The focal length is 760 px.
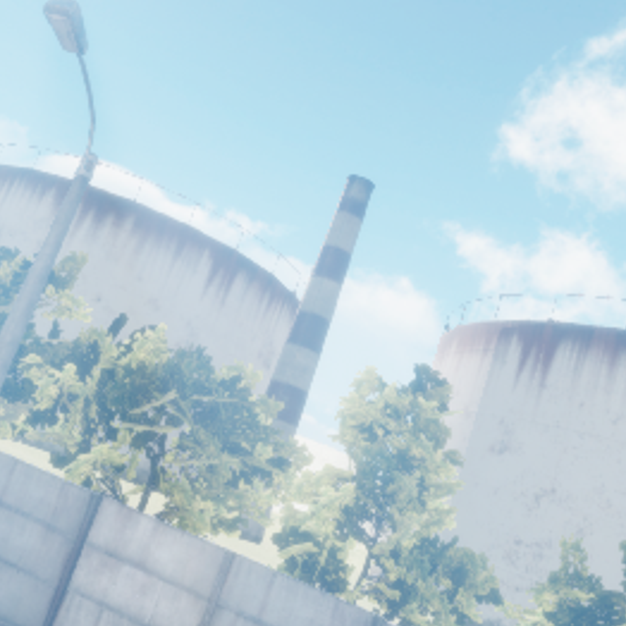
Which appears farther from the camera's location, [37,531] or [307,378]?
[307,378]

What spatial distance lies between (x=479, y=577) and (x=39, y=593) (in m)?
8.87

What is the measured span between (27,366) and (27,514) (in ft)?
13.7

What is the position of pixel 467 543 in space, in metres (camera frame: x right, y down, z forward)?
(14.17, 22.23, 79.86)

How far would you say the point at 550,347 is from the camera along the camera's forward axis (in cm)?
8177

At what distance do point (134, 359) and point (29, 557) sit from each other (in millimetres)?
5907

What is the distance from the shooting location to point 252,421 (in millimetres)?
19711

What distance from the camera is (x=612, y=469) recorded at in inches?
2934

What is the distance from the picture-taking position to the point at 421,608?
16655mm

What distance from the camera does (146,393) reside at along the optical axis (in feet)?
61.2

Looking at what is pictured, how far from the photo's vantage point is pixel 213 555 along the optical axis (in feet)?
48.6

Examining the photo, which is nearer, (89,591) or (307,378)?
(89,591)

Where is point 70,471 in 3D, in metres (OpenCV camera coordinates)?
(-6.00, 3.85, 18.26)

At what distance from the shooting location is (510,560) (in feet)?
250

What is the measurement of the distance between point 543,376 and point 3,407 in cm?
6912

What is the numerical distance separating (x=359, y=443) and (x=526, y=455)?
64.6 meters

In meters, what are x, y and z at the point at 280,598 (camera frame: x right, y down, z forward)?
(-0.72, 5.17, 14.47)

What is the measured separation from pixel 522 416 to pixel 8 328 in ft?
244

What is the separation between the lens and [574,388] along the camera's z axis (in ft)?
259

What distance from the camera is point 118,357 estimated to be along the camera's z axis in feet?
68.7
